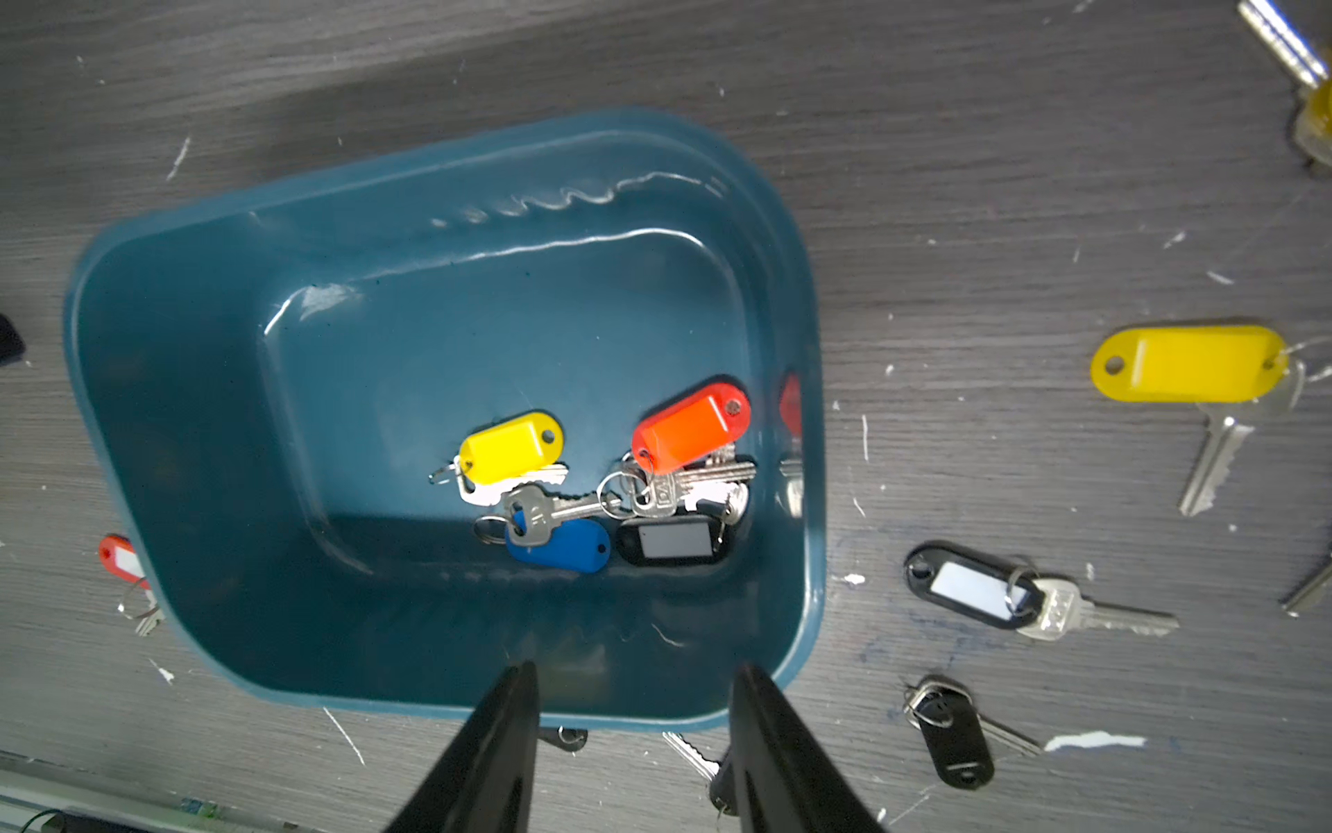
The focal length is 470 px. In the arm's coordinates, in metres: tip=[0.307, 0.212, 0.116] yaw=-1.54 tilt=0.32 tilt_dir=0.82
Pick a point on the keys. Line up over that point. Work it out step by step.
Keys: pixel (655, 493)
Spot straight below the gripper: (705, 494)
Offset right in the image ≈ -0.020 m
Offset up in the image ≈ -0.001 m
Image right, in the arm's axes = (cos(yaw), sin(yaw)) = (cos(-1.54), sin(-1.54)) = (0.031, -1.000)
Image up, in the arm's axes = (-sin(yaw), cos(yaw)) = (1.000, 0.031)
Move = offset right * image right + offset up * image up = -0.020 * (0.031, -1.000) + (-0.001) * (1.000, 0.031) = (-0.002, 0.020) m
Target = tip + move = (0.307, 0.212) + (-0.002, 0.020) = (0.305, 0.232) m
Length of the move = sqrt((-0.002)^2 + 0.020^2) = 0.02010 m
Lined up to begin with (within 0.02 m)? 0.02010 >= 0.02, so no
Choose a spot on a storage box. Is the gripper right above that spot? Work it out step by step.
Storage box: pixel (180, 434)
Spot straight below the gripper: (705, 494)
Offset right in the image ≈ -0.189 m
Offset up in the image ≈ 0.024 m
Image right, in the arm's axes = (cos(yaw), sin(yaw)) = (cos(-1.54), sin(-1.54)) = (0.031, -1.000)
Image up, in the arm's axes = (-sin(yaw), cos(yaw)) = (1.000, 0.031)
Move = offset right * image right + offset up * image up = -0.189 * (0.031, -1.000) + 0.024 * (1.000, 0.031) = (0.018, 0.190) m
Target = tip + move = (0.307, 0.212) + (0.018, 0.190) = (0.325, 0.402) m
Length of the move = sqrt(0.018^2 + 0.190^2) = 0.191 m
Lined up (within 0.02 m)? 0.191 >= 0.02, so no
